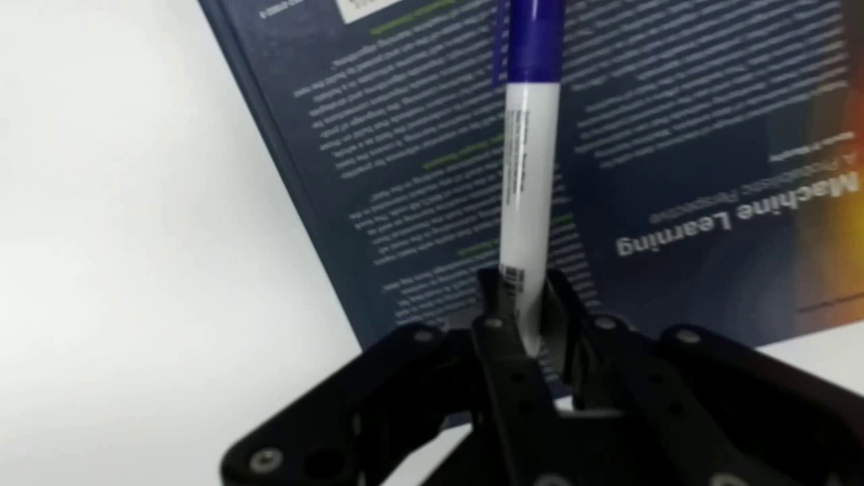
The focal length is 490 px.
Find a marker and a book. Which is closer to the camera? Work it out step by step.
Marker: at (535, 42), depth ~ 13.5 cm
Book: at (706, 235), depth ~ 18.8 cm
Compare the depths: 13.5 < 18.8
Closer: marker
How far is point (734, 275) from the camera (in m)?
0.192
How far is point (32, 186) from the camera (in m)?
0.249
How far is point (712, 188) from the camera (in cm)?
18.2
